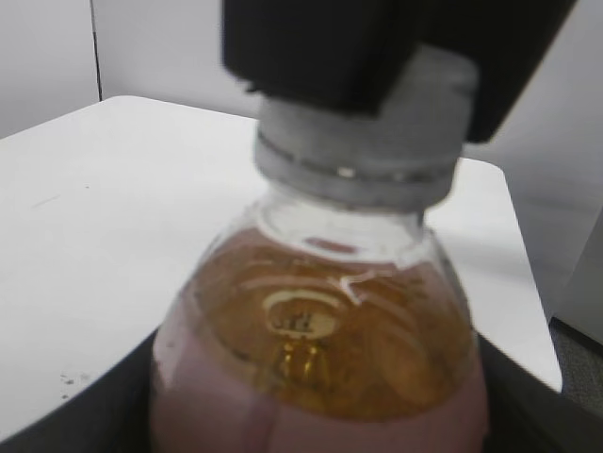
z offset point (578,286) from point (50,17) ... 450 mm.
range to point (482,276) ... 380 mm.
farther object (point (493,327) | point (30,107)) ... Point (30,107).
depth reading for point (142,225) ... 391 mm.
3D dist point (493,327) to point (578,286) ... 903 mm.
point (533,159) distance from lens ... 606 mm.
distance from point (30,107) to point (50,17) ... 122 mm.
